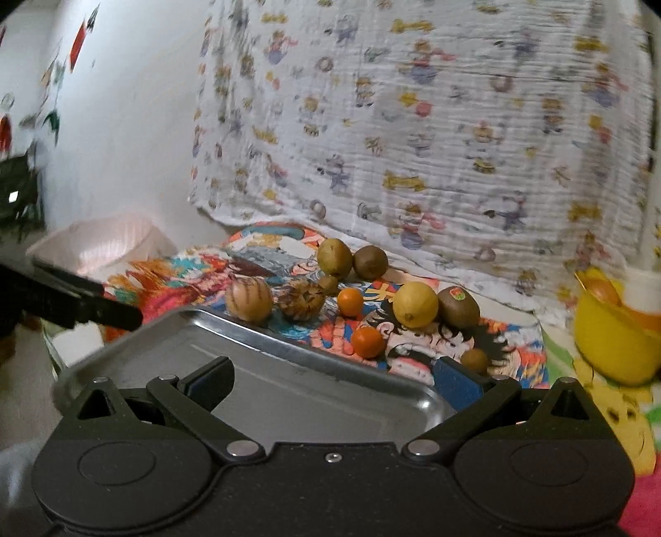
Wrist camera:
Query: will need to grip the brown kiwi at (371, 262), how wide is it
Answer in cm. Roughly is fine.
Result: Around 6 cm
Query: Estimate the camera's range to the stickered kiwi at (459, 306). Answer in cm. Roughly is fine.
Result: Around 37 cm
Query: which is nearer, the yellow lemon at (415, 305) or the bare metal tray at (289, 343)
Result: The bare metal tray
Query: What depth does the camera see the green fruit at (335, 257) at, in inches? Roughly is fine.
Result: Around 18 in
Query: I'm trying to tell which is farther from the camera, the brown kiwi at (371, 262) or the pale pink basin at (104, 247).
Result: The pale pink basin
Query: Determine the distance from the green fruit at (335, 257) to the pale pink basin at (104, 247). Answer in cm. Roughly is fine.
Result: Around 107 cm
